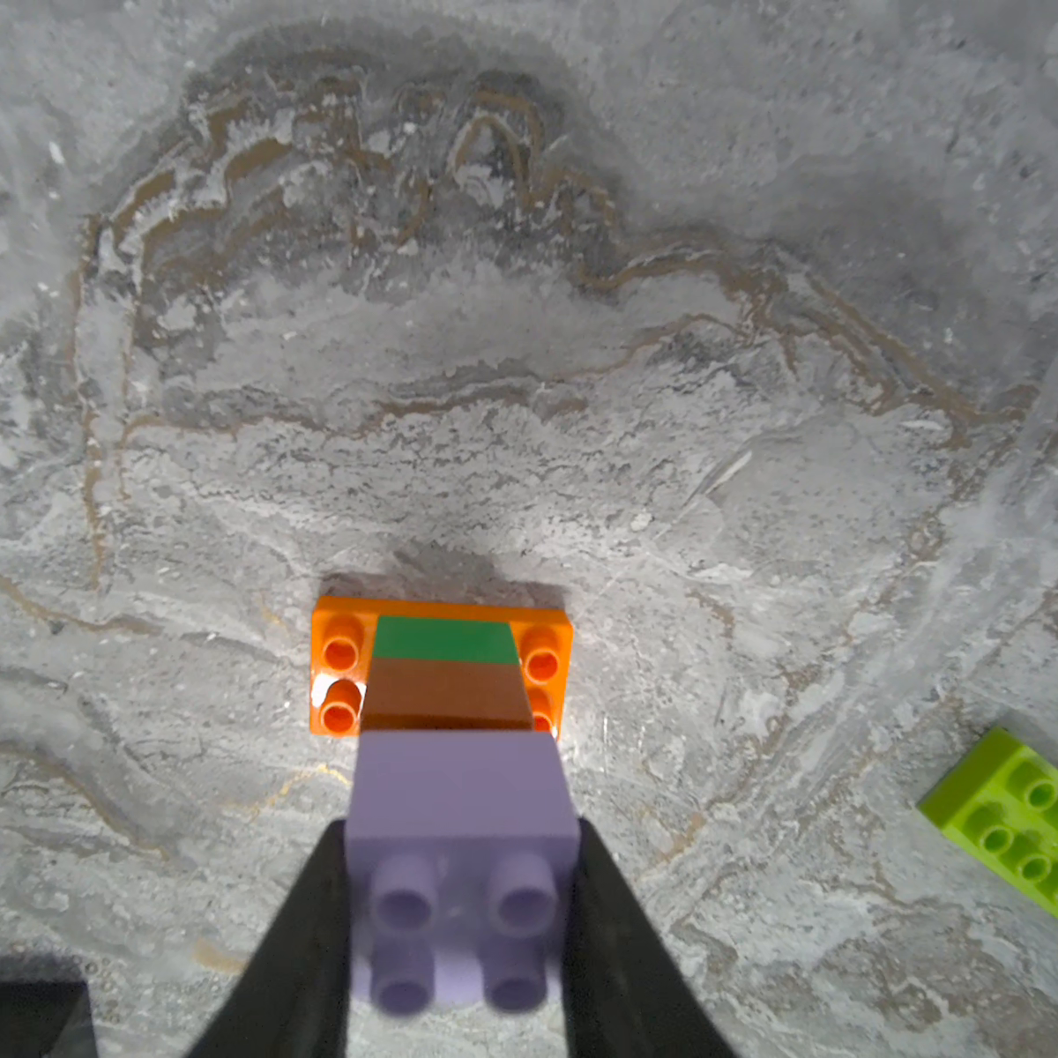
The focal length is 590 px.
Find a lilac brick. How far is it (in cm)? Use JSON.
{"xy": [464, 821], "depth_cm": 7.9}
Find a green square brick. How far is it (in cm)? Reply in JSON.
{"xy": [1010, 809], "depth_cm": 16.4}
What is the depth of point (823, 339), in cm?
14.1
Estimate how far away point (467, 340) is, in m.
0.14
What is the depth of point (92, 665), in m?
0.15
